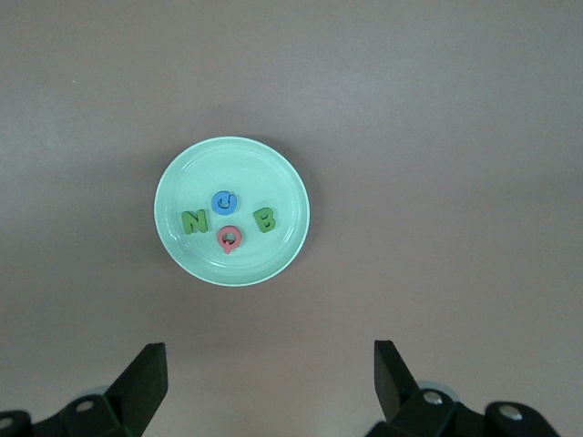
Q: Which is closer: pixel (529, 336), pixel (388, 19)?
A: pixel (388, 19)
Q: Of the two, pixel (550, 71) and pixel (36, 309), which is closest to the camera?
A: pixel (550, 71)
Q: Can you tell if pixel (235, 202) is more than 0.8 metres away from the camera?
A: no
